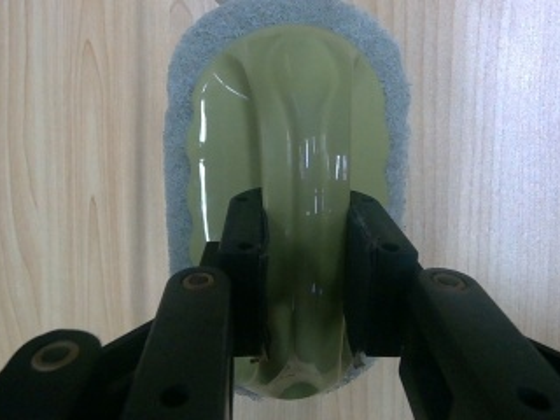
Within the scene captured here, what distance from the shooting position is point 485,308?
0.07 m

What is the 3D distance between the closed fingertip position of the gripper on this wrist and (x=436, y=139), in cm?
11.2

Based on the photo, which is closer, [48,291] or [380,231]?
[380,231]

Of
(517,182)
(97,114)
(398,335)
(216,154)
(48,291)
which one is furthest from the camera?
(48,291)

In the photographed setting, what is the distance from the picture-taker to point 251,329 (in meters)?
0.08

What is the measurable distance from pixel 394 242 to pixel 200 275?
0.134 feet

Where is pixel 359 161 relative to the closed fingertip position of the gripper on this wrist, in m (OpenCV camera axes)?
(0.019, -0.022, 0.003)

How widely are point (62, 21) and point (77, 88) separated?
0.04 metres

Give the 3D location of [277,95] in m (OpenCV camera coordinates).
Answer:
(-0.001, -0.028, 0.093)

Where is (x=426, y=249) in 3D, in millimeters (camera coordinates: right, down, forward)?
(74, 20, 194)

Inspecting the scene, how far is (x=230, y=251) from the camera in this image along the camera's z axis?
77 millimetres

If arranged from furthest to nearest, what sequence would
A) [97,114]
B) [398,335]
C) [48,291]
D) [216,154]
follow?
[48,291]
[97,114]
[216,154]
[398,335]

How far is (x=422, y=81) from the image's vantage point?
7.40 inches

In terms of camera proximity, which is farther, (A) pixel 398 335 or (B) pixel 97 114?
(B) pixel 97 114

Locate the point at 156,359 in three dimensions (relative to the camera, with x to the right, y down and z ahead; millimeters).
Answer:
(-18, 22, 54)

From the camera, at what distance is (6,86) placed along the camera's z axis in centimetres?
25.1

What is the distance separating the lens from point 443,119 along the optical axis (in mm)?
187

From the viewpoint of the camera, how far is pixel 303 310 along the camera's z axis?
94 mm

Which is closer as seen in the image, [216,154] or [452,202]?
[216,154]

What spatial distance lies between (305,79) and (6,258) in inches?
10.63

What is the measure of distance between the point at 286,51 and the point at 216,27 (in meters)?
0.04

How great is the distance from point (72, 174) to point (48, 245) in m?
0.05

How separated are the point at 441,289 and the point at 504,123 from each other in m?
0.14

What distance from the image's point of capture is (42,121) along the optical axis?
0.24 meters

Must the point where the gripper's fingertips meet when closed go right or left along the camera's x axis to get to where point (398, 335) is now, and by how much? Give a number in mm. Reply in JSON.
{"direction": "right", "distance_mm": 20}

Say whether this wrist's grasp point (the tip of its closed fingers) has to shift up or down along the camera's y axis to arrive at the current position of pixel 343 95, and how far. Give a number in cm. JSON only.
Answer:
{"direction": "up", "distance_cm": 3.6}

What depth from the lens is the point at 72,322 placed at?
0.826 feet
